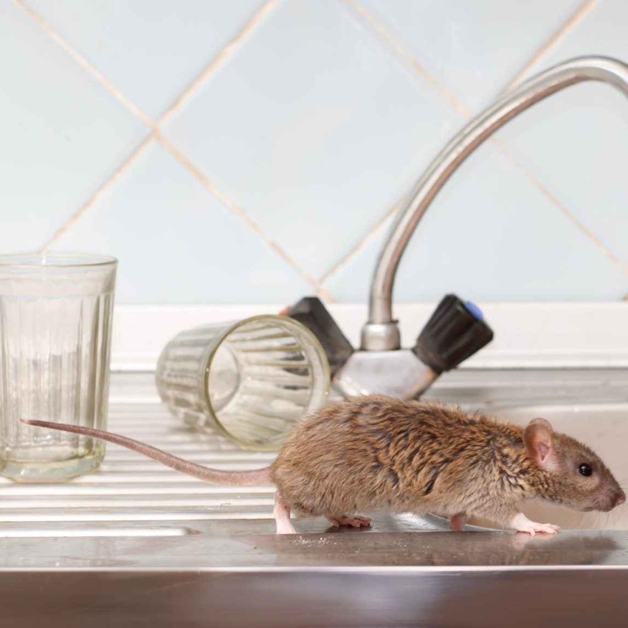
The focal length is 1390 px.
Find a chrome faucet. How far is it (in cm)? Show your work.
Pixel: (381, 322)
Endpoints: (348, 392), (609, 60)
Size in the image = √((609 - 348)² + (392 - 60)²) = 422 px
True size ≈ 23.6 cm
Distance from the camera = focal length × true size / size in the image = 1390 × 23.6 / 422 = 77.7 cm
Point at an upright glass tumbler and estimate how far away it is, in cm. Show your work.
Pixel: (44, 359)
Endpoints: (42, 479), (49, 254)
Size in the image = √((49 - 42)² + (479 - 254)²) = 225 px
True size ≈ 10.6 cm
Distance from the camera = focal length × true size / size in the image = 1390 × 10.6 / 225 = 65.5 cm
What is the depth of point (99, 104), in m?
0.886
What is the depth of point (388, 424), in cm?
60.0
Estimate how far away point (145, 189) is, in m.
0.896
